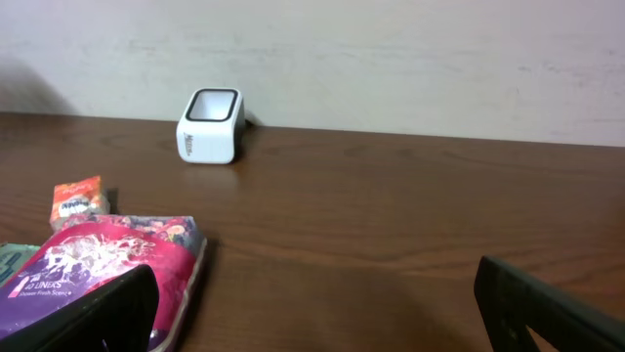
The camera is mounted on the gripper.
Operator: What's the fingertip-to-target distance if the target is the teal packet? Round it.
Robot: 32 centimeters
